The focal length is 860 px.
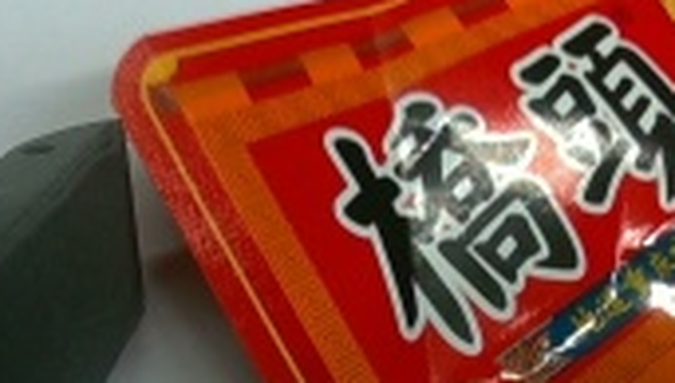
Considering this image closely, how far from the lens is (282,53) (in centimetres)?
11.3

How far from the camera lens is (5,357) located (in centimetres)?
7.1

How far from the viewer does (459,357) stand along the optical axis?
0.105 metres

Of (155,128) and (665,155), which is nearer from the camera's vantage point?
(155,128)

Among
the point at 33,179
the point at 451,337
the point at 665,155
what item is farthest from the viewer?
the point at 665,155

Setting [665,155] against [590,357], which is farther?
[665,155]

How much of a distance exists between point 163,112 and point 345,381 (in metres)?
0.037

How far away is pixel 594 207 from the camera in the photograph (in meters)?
0.120

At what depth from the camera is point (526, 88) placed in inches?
5.06

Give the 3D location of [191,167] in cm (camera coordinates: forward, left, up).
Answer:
(9.9, 1.6, 0.3)

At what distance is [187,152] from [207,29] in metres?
0.017

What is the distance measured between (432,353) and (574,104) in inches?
1.90

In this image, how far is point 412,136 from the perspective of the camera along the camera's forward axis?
0.118m

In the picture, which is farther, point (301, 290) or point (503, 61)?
point (503, 61)

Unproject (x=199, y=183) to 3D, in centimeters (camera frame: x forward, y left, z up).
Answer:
(9.9, 1.6, 0.1)

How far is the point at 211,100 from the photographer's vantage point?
10.5cm

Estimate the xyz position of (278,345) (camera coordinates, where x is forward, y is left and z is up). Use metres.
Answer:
(0.096, 0.006, -0.017)

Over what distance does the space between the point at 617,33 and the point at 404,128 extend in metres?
0.047

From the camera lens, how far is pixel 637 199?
0.123m

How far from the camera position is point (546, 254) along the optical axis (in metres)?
0.115

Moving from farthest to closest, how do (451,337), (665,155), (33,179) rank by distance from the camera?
1. (665,155)
2. (451,337)
3. (33,179)

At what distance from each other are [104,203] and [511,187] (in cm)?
5.5

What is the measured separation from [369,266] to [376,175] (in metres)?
0.013
